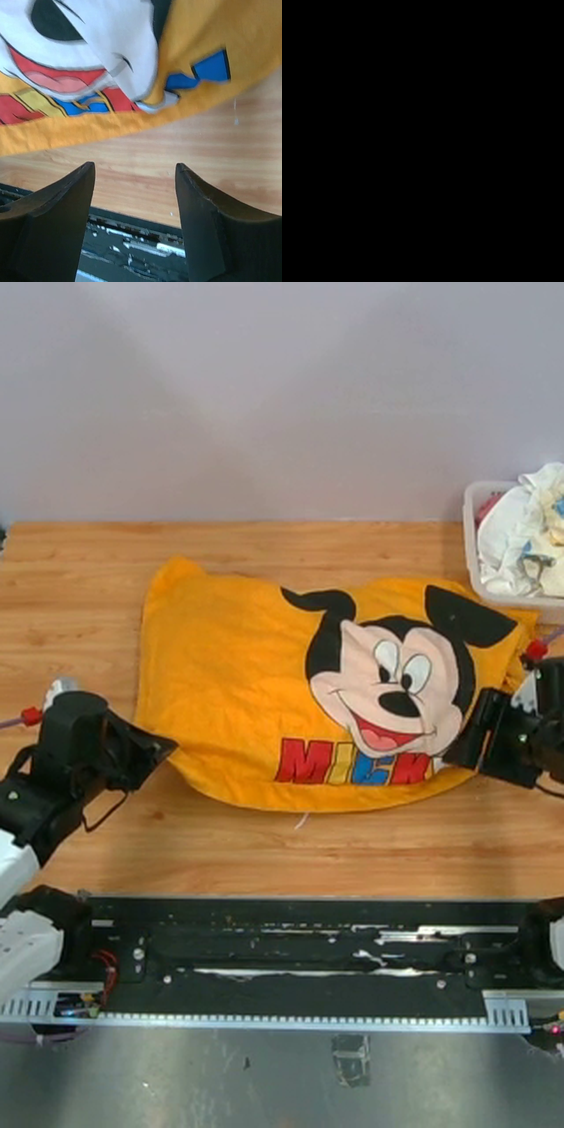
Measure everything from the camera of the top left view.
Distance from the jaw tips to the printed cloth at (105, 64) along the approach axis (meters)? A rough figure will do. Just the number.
0.07
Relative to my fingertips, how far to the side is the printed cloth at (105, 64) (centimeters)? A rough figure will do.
left by 2
